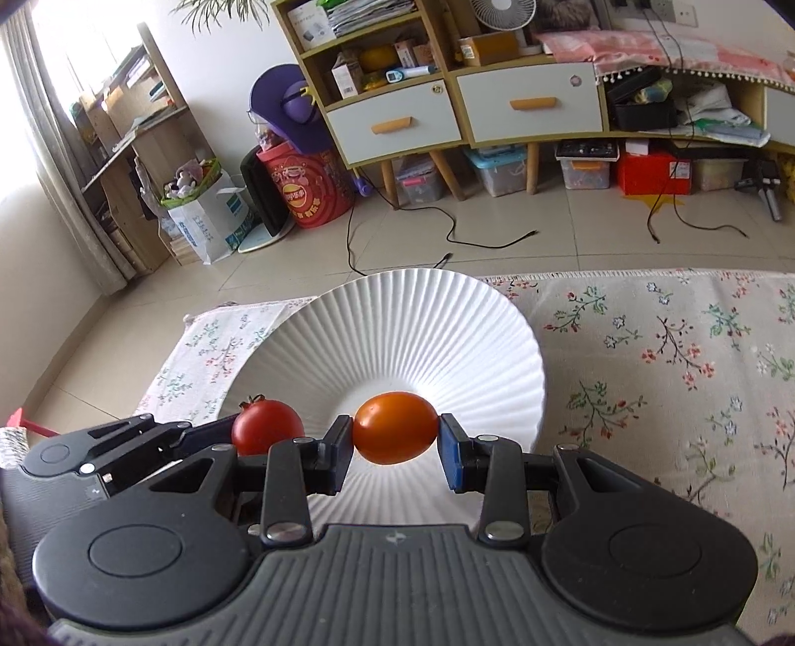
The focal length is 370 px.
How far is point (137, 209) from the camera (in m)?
1.615
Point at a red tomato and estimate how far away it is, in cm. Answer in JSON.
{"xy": [266, 422], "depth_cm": 16.5}
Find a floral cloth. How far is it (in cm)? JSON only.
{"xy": [672, 371], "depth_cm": 18.0}
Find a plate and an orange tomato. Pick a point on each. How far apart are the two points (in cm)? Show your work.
Plate: pixel (437, 335), depth ≈ 23.4 cm
Orange tomato: pixel (396, 427), depth ≈ 13.5 cm
Difference in the image plane ≈ 4.4 cm
Depth difference = 23.4 - 13.5 = 9.9 cm
Straight-line distance = sqrt(difference in the image plane^2 + depth difference^2) = sqrt(4.4^2 + 9.9^2) = 10.8 cm
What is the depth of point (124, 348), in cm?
128.2
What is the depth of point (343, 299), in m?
0.274
